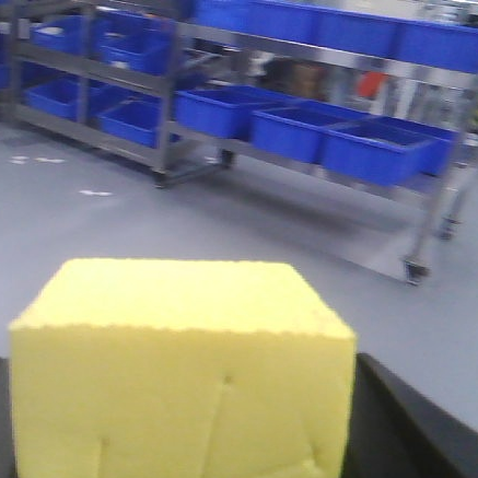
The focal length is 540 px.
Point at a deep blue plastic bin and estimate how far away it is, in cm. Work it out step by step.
Location: (364, 33)
Opposite edges: (318, 26), (396, 39)
Span in the image = sqrt((396 - 318)^2 + (39 - 26)^2) = 79 px
True span: about 33.1 cm
Depth = focal length * true span / span in the image = 540 * 33.1 / 79 = 226.3 cm
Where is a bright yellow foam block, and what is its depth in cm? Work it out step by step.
Location: (182, 387)
Opposite edges: (12, 392), (351, 392)
Span in the image = 351 - 12 = 339 px
True span: about 5.3 cm
Depth = focal length * true span / span in the image = 540 * 5.3 / 339 = 8.4 cm
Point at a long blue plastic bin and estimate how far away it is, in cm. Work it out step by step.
Location: (289, 131)
Opposite edges: (252, 122), (323, 140)
Span in the image = sqrt((323 - 252)^2 + (140 - 122)^2) = 73 px
True span: about 34.1 cm
Depth = focal length * true span / span in the image = 540 * 34.1 / 73 = 252.2 cm
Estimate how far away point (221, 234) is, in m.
2.506
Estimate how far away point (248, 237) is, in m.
2.502
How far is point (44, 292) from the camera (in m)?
0.094
